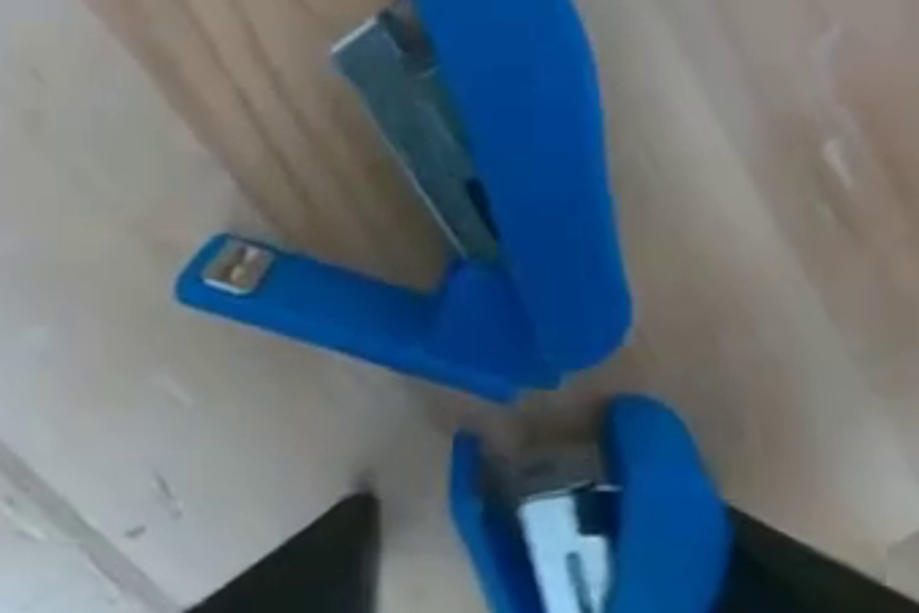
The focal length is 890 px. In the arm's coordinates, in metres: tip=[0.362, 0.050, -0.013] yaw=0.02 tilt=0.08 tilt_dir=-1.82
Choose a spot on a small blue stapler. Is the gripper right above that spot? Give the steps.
Small blue stapler: at (589, 573)
Spot straight below the gripper: (540, 534)
Offset right in the image ≈ 0.004 m
Offset up in the image ≈ 0.006 m (measured in the arm's xy plane; from this camera angle, the point appears below the landing spot)
Image right, in the arm's axes = (cos(yaw), sin(yaw)) = (cos(0.02), sin(0.02)) = (1.000, 0.020)
Image up, in the arm's axes = (-sin(yaw), cos(yaw)) = (-0.020, 1.000)
Move = offset right · image right + offset up · image up = 0.004 · (1.000, 0.020) + 0.006 · (-0.020, 1.000) = (0.004, 0.006) m
New position = tip + move = (0.362, 0.050) + (0.004, 0.006) = (0.366, 0.056) m
Distance to move = √(0.004² + 0.006²) = 0.007 m
Lined up (within 0.02 m)? 0.007 < 0.02, so yes
